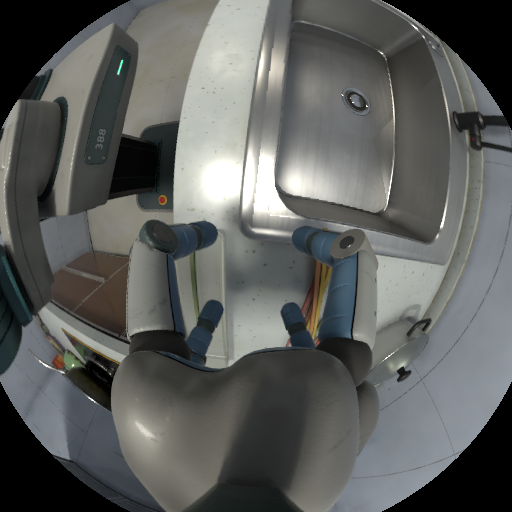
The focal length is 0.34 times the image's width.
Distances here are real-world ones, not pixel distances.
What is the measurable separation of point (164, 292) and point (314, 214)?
21.6cm

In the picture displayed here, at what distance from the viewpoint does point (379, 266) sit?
236mm

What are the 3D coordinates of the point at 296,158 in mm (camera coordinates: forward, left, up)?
(340, -92, 221)

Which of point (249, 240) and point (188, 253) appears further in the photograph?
point (249, 240)

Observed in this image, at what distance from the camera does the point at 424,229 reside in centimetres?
24.4

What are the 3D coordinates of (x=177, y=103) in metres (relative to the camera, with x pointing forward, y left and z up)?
(0.689, 0.489, 0.950)

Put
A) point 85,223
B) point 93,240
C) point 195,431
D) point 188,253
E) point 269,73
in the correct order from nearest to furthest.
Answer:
1. point 195,431
2. point 188,253
3. point 269,73
4. point 85,223
5. point 93,240

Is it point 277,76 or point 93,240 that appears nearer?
point 277,76

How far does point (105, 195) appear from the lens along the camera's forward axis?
16.8cm

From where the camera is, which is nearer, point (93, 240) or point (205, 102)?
point (205, 102)

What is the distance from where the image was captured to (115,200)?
0.928 meters

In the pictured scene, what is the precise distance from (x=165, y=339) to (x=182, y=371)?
0.013 m

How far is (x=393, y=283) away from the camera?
0.824 ft

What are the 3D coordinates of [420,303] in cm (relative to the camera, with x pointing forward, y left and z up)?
(28.0, -41.6, -12.0)

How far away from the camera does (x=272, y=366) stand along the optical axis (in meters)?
0.028

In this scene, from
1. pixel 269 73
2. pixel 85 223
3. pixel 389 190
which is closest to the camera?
pixel 269 73

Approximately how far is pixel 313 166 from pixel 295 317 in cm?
34.1

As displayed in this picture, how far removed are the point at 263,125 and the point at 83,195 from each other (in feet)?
0.776

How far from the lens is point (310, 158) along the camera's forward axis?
0.338m

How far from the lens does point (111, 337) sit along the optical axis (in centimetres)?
41.4

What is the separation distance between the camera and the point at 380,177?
34.3cm

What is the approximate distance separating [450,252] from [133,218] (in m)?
1.568

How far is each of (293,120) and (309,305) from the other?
392 mm
